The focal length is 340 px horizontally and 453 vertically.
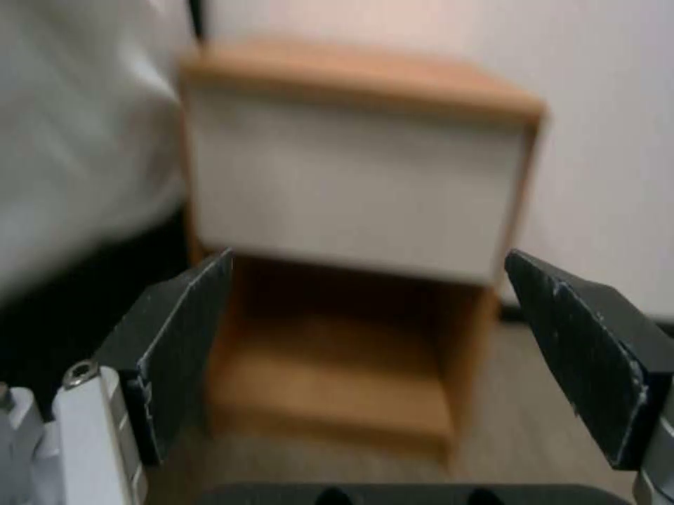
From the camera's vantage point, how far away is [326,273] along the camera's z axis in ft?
2.533

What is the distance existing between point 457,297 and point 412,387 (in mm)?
141

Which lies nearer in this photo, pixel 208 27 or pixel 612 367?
pixel 612 367

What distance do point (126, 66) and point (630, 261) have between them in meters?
0.981

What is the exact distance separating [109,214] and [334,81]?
0.824 ft

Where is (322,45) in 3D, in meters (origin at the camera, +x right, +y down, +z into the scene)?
(-0.026, -0.263, 0.581)

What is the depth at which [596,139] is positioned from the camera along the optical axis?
2.189 feet

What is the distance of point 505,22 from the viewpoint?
601 millimetres

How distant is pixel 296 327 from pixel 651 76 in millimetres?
736

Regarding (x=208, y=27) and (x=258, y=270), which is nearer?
(x=208, y=27)

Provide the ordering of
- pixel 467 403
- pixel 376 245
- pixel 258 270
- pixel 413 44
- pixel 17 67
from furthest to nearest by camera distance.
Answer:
pixel 258 270 → pixel 413 44 → pixel 467 403 → pixel 376 245 → pixel 17 67

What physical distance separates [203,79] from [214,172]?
0.075m

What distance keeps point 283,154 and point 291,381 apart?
11.99 inches

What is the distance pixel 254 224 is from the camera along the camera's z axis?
40.1 centimetres

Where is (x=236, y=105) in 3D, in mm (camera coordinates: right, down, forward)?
(-103, -113, 351)

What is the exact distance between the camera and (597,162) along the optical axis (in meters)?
0.683

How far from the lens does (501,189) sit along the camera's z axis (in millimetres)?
373

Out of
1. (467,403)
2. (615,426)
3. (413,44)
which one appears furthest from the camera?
(413,44)

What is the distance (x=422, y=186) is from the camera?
0.375 m

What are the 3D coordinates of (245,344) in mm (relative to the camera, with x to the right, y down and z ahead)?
(-161, 119, 599)

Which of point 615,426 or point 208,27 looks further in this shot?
point 208,27

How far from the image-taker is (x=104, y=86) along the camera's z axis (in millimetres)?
329

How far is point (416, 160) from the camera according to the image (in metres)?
0.364
